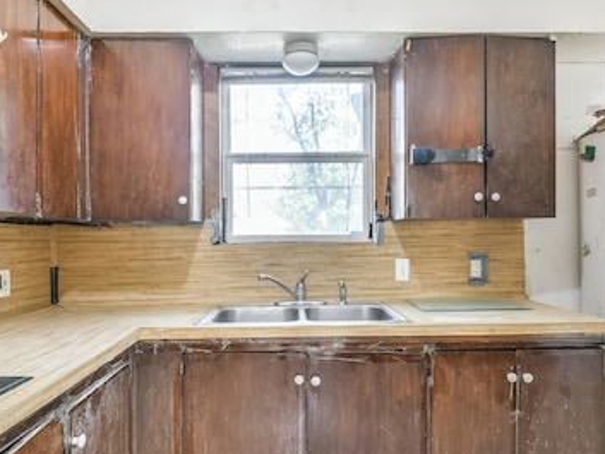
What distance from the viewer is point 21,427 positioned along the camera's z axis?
115cm

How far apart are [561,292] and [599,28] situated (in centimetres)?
133

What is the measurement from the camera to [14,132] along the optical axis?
1646 millimetres

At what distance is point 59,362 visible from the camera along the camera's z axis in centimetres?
139

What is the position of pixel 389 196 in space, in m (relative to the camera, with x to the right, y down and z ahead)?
(0.45, -0.16, 2.58)

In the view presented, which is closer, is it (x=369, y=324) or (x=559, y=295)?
(x=369, y=324)

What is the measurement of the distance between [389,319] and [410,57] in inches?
47.2

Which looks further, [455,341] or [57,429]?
[455,341]

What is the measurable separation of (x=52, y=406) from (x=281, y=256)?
149 cm

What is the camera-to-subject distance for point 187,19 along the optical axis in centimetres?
227

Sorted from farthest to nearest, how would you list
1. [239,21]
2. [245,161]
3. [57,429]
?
[245,161] → [239,21] → [57,429]

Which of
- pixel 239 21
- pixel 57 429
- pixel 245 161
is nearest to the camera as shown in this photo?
pixel 57 429

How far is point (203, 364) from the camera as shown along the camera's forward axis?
193 centimetres

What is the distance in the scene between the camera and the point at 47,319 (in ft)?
6.99

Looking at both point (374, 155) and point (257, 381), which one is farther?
point (374, 155)

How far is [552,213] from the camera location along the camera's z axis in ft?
7.61

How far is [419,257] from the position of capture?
266cm

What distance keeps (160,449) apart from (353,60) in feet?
6.69

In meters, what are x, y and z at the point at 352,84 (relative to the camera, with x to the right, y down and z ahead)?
(0.27, -0.76, 2.72)

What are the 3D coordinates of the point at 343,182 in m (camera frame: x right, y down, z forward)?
(0.22, -0.24, 2.72)

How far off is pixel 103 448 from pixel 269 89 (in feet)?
6.21

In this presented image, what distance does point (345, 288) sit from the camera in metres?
2.60

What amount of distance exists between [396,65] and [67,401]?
2033mm
